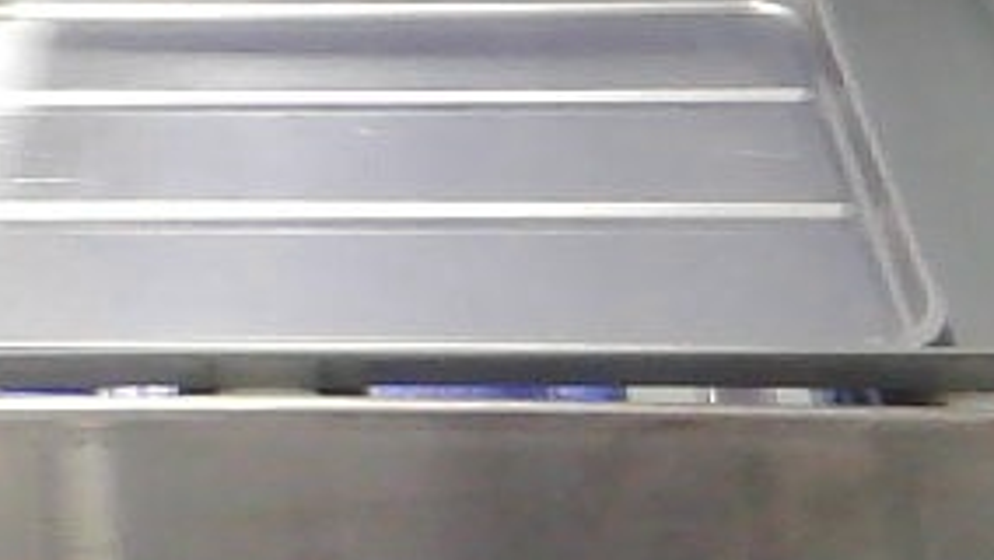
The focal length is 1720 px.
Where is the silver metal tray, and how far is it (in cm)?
(127, 89), 44.0 cm
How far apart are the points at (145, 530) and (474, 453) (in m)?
0.07
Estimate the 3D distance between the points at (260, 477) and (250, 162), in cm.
9.9
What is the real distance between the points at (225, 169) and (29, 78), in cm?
6.6
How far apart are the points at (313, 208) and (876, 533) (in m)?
0.14
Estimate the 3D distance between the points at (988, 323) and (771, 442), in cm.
7.5
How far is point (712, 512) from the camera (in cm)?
33.3
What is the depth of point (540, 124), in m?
0.42
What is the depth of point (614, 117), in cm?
42.6
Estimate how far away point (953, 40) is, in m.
0.46
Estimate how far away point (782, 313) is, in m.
0.37
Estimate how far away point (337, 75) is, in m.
0.45
